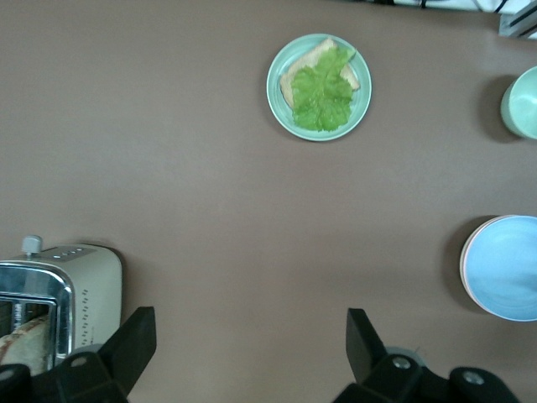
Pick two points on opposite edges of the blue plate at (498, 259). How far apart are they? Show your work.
Real span ≈ 19.2 cm
Edges: (498, 217), (498, 316)
Span in the image = 316 - 217 = 99 px
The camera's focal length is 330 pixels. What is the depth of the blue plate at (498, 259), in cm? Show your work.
Distance from the camera = focal length * real span / span in the image = 330 * 19.2 / 99 = 64.0 cm
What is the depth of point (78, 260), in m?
0.519
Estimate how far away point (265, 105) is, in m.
0.636
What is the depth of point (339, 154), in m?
0.642
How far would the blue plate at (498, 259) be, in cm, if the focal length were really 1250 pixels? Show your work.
Distance from the camera = focal length * real span / span in the image = 1250 * 19.2 / 99 = 242.4 cm
